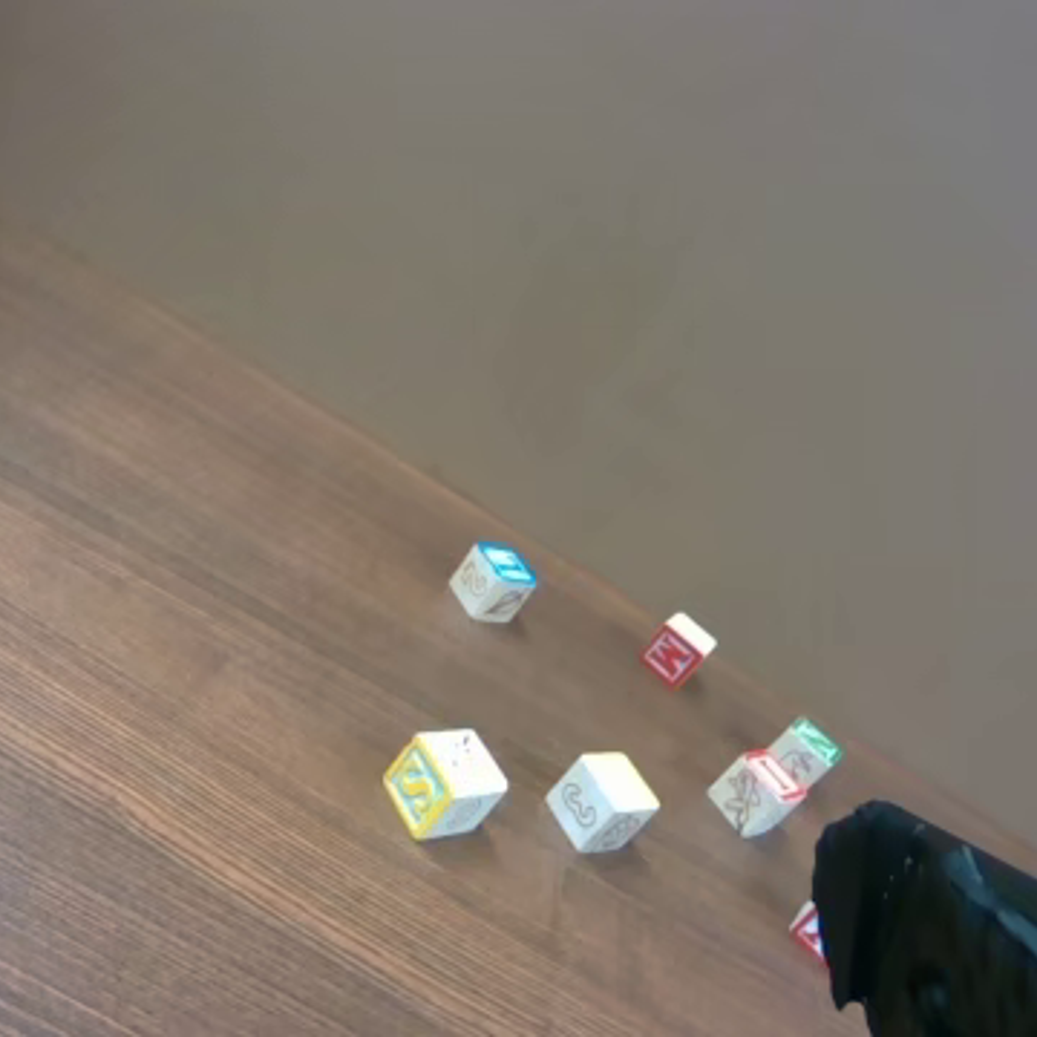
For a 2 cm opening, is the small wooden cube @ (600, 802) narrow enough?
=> No
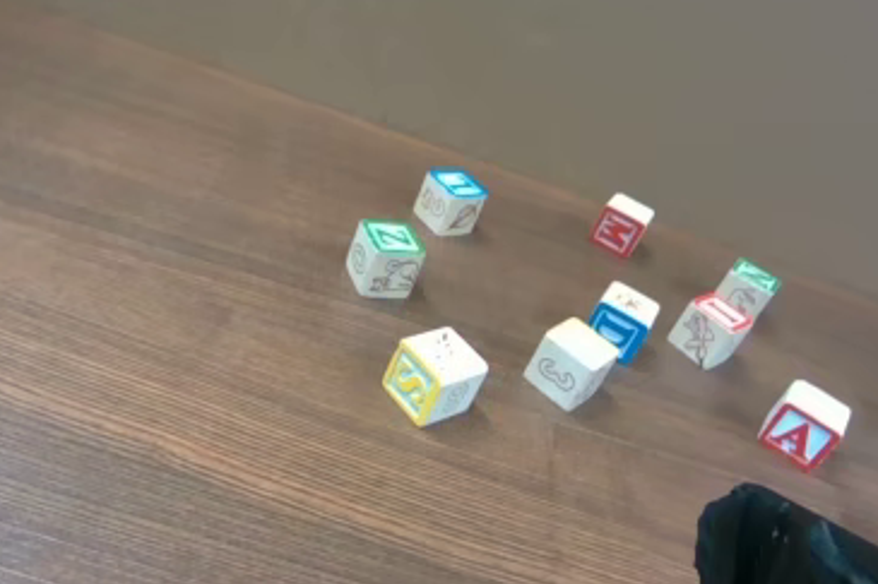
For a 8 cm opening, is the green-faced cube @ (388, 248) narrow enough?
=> Yes
